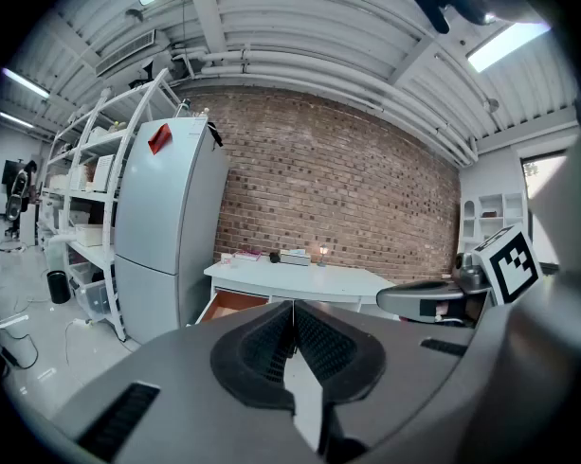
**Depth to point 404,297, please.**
12.1 cm.

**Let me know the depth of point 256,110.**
120.7 cm.

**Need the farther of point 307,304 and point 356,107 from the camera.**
Point 356,107.

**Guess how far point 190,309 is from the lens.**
77.0 cm.

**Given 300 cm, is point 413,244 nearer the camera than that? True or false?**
True.

